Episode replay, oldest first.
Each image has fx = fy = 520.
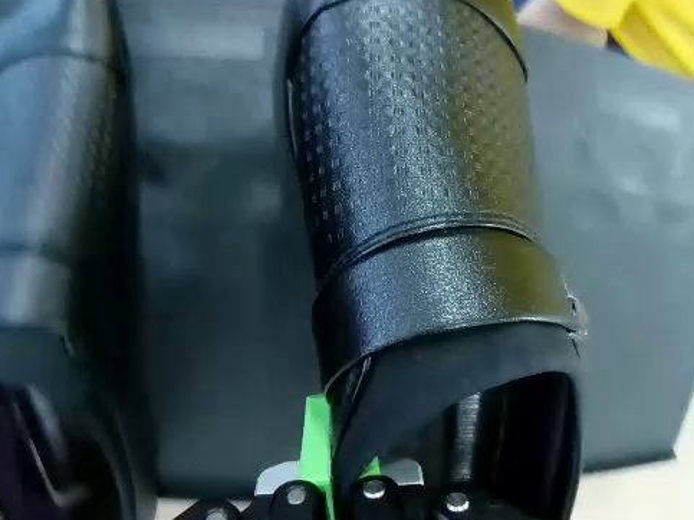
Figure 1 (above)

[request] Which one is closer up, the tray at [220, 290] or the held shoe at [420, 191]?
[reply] held shoe
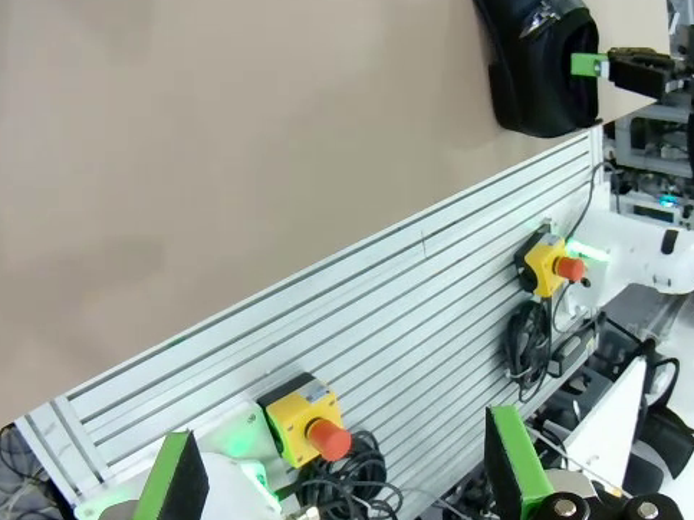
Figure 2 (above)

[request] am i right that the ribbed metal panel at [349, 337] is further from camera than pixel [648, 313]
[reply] No
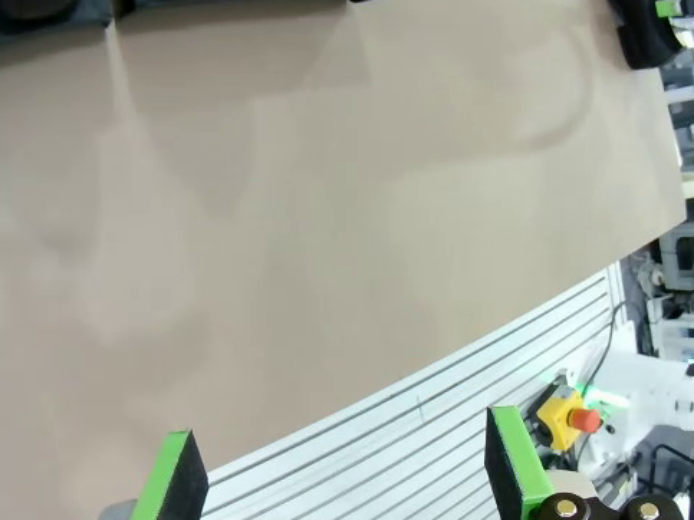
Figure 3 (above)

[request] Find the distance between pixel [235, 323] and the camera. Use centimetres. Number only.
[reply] 40.2
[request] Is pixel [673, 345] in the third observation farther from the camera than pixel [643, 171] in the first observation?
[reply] Yes
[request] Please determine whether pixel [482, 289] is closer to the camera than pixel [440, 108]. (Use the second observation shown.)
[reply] No
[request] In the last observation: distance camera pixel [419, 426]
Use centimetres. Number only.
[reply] 67.0
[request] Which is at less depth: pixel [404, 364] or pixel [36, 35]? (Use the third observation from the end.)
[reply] pixel [404, 364]
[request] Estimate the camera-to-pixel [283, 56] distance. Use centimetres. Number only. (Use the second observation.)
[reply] 34.9
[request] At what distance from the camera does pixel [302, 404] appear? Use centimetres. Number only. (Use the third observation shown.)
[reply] 43.0
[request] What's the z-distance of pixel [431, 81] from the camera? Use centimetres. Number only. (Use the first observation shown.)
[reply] 12.5
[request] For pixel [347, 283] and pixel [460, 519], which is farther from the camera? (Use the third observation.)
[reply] pixel [460, 519]
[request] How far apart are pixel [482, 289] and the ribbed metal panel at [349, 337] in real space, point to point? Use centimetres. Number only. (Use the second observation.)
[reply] 26.3
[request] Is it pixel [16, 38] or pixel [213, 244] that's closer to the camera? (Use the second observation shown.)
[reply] pixel [16, 38]
